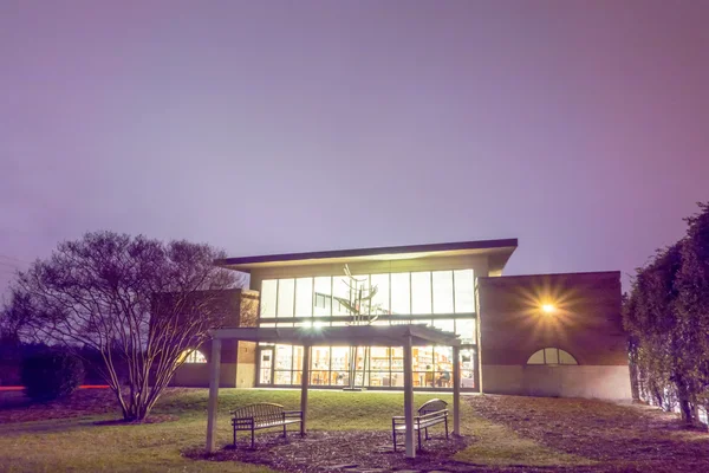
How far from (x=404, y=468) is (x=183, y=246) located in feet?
42.4

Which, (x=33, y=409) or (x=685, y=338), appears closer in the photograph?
(x=685, y=338)

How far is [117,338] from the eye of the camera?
19016 mm

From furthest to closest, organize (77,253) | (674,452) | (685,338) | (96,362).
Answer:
1. (96,362)
2. (77,253)
3. (685,338)
4. (674,452)

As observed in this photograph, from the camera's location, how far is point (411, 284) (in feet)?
91.9

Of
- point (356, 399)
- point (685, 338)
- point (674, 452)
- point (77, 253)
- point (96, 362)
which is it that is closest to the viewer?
point (674, 452)

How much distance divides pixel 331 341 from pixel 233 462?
11.8 feet

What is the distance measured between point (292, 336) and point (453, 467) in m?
4.68

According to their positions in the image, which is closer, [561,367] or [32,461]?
[32,461]

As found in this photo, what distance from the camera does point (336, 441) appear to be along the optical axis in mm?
12453

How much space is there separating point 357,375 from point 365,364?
0.69 metres

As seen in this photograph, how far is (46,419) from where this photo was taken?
19.8 meters

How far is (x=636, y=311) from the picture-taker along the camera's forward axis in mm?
15500

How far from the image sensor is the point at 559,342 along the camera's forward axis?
23531 millimetres

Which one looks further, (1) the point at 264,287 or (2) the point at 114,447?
(1) the point at 264,287

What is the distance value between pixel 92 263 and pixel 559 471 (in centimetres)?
1538

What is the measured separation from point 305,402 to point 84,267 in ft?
29.1

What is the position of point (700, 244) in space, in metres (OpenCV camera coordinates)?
(6.55, 0.15, 10.28)

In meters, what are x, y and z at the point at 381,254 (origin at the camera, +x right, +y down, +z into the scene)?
(1.34, 0.92, 27.34)

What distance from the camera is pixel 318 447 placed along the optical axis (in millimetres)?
11688

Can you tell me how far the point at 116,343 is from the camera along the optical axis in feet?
62.4

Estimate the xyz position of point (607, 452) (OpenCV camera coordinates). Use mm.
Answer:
(4684, 3986, 10023)

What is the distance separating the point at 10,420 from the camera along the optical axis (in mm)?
19203
